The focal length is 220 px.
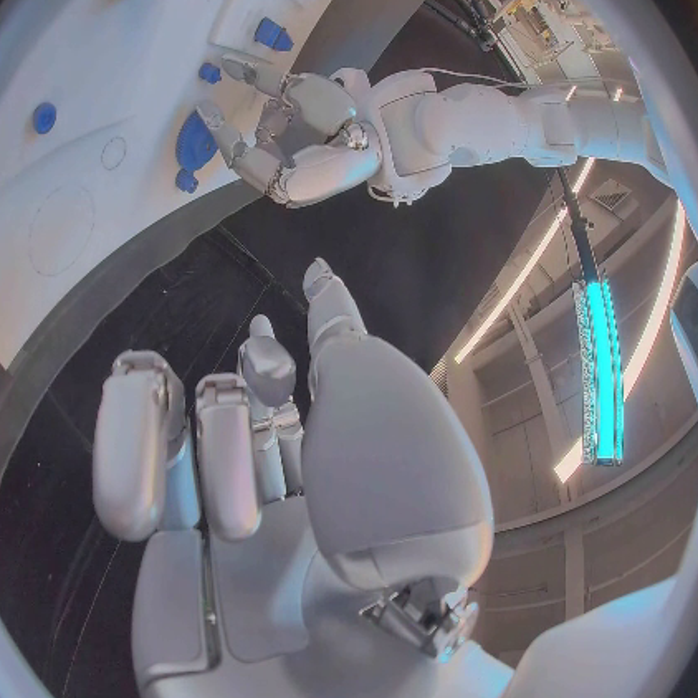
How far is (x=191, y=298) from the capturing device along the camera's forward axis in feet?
2.32

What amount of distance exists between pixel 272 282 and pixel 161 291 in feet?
1.59

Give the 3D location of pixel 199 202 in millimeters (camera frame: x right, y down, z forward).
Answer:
(-211, -174, 255)

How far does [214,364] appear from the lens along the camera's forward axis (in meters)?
0.70

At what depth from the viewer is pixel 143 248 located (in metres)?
0.19

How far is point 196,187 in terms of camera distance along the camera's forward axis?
0.649 feet

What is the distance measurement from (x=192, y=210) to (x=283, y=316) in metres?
0.70

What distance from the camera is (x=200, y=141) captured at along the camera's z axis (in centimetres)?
16.0

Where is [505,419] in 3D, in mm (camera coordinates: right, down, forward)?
(2377, 810, 2900)

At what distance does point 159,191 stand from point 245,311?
2.344 feet

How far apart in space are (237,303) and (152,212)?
2.299 ft

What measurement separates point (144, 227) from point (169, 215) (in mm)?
41

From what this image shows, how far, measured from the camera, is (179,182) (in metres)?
0.18

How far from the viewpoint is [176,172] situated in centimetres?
17.3

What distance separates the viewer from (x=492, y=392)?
3195 mm

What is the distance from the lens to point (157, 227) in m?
0.20

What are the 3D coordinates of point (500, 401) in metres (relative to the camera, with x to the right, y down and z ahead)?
(2.354, 0.611, 3.033)

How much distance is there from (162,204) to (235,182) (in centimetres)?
16.7
